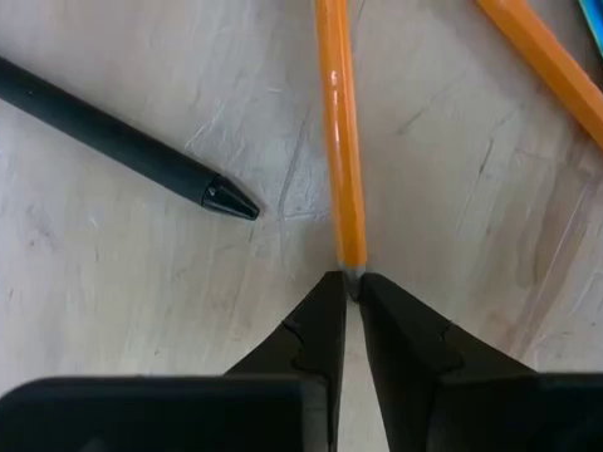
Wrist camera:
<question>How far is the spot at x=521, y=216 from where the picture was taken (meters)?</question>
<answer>0.098 m</answer>
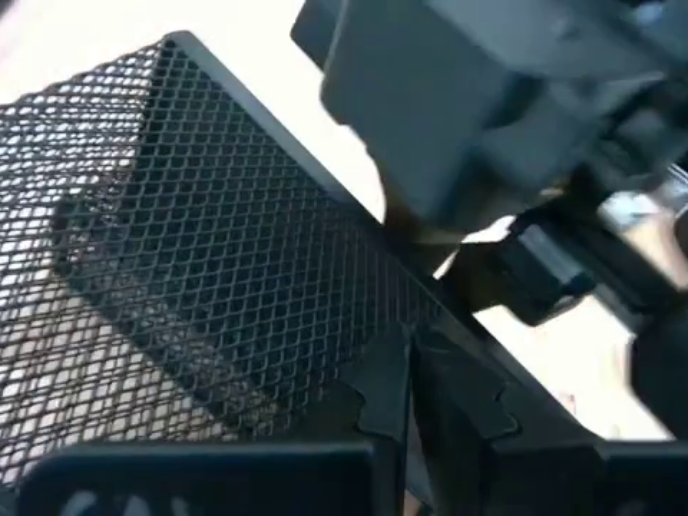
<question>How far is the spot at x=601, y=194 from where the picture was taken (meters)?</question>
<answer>0.120 m</answer>
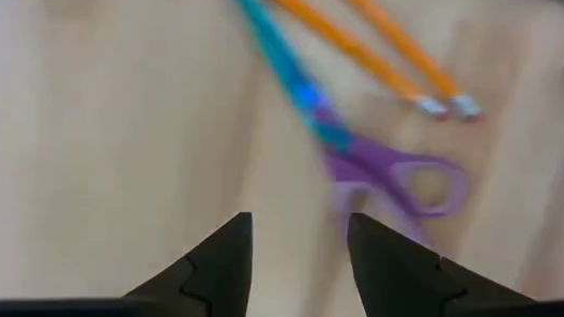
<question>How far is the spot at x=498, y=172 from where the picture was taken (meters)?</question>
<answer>0.205 m</answer>
